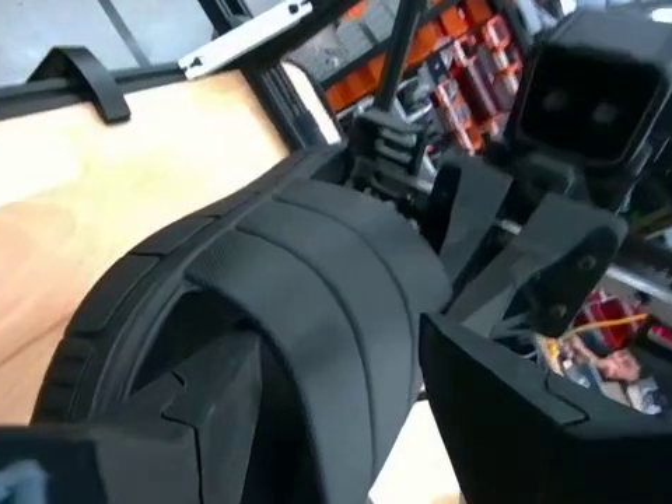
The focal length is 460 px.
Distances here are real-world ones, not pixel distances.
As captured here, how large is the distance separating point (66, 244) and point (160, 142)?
0.13 metres

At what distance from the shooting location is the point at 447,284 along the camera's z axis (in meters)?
0.14

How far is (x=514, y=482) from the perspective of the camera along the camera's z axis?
0.227ft

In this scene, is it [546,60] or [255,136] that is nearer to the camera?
[546,60]

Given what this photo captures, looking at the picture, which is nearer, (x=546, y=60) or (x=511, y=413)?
(x=511, y=413)

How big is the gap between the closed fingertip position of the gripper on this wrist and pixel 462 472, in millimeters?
40

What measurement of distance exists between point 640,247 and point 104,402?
193 millimetres

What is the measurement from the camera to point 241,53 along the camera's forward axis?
429mm

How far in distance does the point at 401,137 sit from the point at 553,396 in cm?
17.4

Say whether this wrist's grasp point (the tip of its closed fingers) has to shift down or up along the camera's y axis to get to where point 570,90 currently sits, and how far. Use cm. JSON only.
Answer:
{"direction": "up", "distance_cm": 7.8}

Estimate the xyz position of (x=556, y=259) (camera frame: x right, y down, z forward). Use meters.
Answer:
(0.073, 0.003, 0.156)

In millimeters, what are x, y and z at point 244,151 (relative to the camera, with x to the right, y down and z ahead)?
(-90, -97, 432)

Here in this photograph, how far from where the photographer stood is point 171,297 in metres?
0.10

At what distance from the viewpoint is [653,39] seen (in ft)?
0.53

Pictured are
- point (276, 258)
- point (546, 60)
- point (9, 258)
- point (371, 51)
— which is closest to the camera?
point (276, 258)

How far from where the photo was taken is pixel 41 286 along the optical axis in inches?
8.69

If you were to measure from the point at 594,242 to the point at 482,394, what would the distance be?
0.11 meters

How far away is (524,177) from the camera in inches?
7.29

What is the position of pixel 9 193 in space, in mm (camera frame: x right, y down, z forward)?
(-173, -31, 223)

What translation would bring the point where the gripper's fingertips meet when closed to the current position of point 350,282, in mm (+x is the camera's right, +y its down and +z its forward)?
(3, -11, 8)

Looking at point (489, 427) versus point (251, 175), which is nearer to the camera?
point (489, 427)

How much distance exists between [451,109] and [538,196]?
1865 millimetres

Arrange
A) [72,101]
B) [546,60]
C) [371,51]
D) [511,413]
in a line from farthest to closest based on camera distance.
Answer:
[371,51]
[72,101]
[546,60]
[511,413]

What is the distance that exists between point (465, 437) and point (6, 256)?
23.0 cm

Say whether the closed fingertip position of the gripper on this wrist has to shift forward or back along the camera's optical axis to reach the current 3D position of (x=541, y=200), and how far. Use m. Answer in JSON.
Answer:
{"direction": "forward", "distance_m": 0.072}

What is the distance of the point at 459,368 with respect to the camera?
3.33 inches

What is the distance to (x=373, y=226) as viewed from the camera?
0.13m
